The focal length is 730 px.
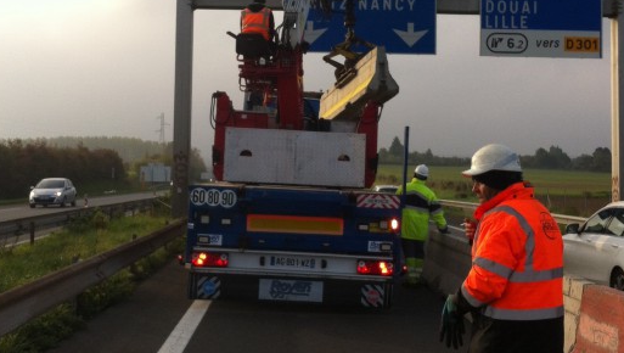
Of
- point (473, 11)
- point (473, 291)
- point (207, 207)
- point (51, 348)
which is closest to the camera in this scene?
point (473, 291)

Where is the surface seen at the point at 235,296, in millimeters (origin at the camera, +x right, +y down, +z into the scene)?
(-879, 1374, 8351)

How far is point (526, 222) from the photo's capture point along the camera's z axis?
3299 mm

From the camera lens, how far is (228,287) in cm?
834

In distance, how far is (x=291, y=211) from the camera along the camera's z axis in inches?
323

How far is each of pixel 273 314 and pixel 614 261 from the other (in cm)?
475

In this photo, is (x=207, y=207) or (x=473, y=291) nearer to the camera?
(x=473, y=291)

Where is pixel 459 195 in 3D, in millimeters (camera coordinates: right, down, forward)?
(11220, 1438, 55235)

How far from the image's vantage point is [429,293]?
36.3 feet

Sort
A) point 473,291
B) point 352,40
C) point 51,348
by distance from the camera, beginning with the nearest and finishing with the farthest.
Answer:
point 473,291 → point 51,348 → point 352,40

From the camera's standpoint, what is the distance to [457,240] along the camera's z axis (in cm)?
1051

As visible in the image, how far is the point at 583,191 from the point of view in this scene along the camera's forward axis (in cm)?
4551

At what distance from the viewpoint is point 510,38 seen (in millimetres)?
15746

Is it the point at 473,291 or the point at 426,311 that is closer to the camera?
the point at 473,291

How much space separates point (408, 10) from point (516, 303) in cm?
1310

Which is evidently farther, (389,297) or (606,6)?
(606,6)

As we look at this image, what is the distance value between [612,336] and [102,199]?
205ft

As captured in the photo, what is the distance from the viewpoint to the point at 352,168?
8.70 meters

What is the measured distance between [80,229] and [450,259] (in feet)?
43.4

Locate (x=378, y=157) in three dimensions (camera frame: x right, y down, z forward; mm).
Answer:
(853, -240, 9253)

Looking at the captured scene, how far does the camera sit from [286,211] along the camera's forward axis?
820 cm

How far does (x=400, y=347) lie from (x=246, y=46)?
4389mm

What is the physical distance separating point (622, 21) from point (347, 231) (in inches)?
467
